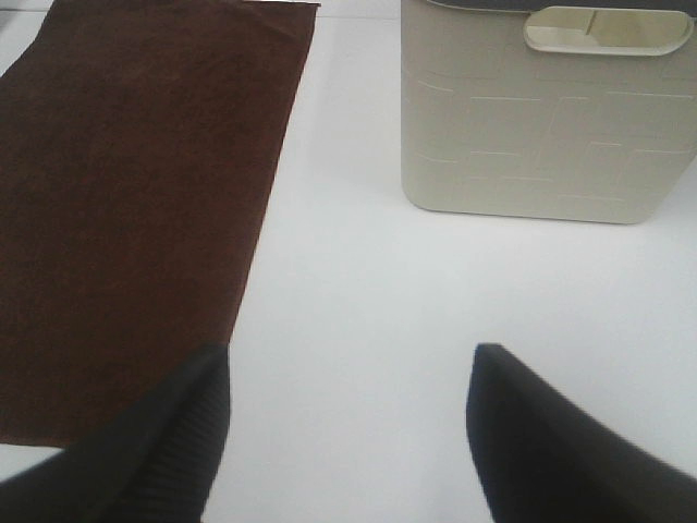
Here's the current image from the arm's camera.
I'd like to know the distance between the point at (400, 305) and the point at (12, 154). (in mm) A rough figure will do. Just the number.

392

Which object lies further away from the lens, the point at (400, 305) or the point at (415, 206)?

point at (415, 206)

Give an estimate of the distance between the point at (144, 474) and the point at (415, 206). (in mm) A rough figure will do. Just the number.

420

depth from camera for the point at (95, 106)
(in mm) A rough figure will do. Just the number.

561

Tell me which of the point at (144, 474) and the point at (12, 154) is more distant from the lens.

point at (12, 154)

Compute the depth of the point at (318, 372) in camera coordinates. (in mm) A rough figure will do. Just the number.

382

